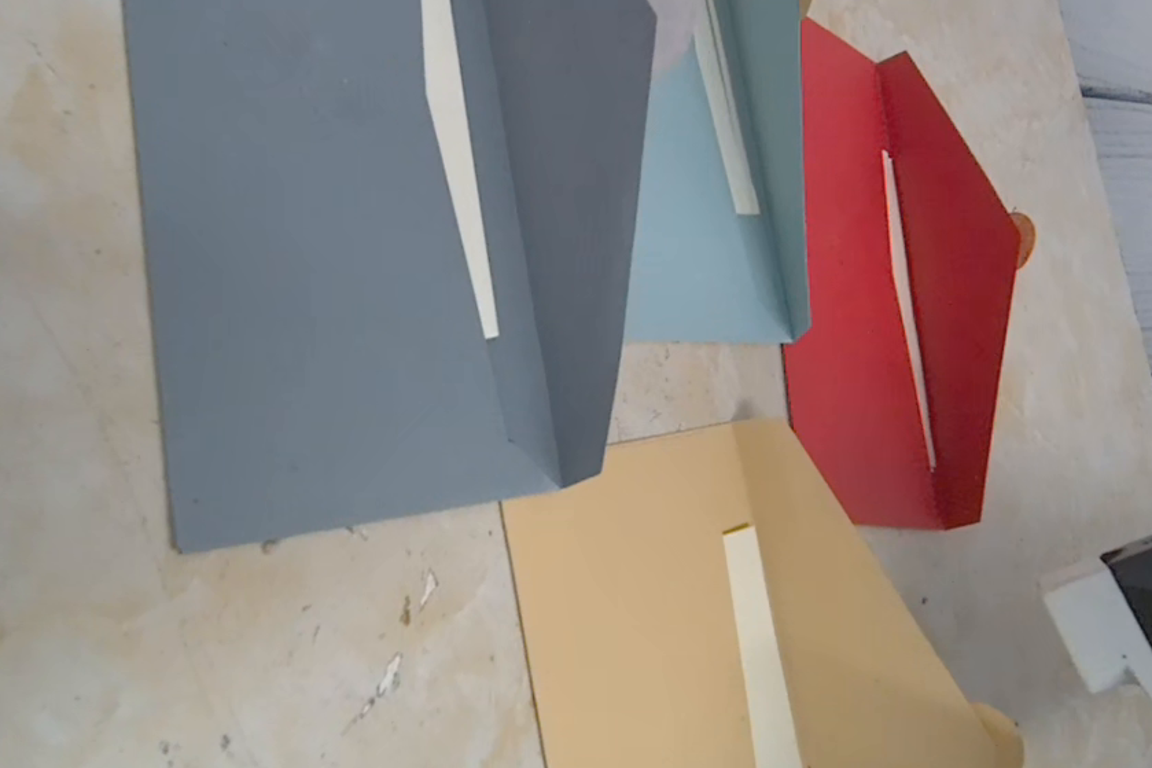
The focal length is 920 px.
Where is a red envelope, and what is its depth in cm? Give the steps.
Pixel: (893, 403)
Endpoints: (889, 525), (914, 64)
Apparent span = sqrt((914 - 889)**2 + (525 - 64)**2) = 462 px
Actual span ~ 21.2 cm
Depth = focal length * actual span / apparent span = 920 * 21.2 / 462 = 42.2 cm
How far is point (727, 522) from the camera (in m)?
0.316
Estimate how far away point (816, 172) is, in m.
0.406
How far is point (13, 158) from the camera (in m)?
0.192
